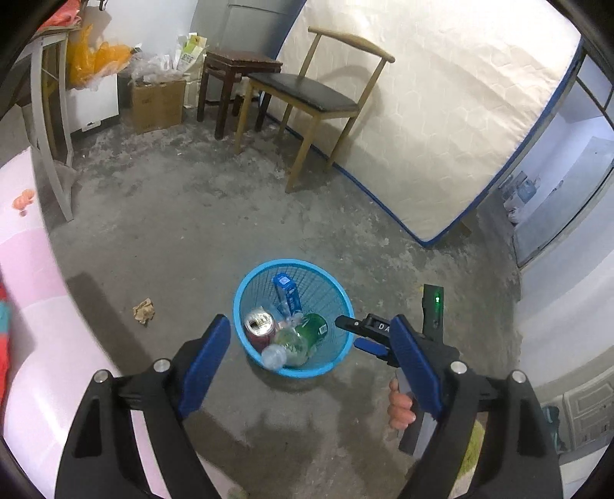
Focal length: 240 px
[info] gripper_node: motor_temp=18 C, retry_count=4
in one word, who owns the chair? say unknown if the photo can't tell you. unknown
How far away does the wooden chair at x=307, y=96 sit from the point where this was shot? Somewhere near 710 millimetres.
depth check: the spot at pixel x=336, y=332 beyond the point at x=260, y=326? Yes.
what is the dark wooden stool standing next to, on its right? a wooden chair with a dark seat
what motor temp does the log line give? the log gives a motor temp of 18 c.
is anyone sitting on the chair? no, it's empty
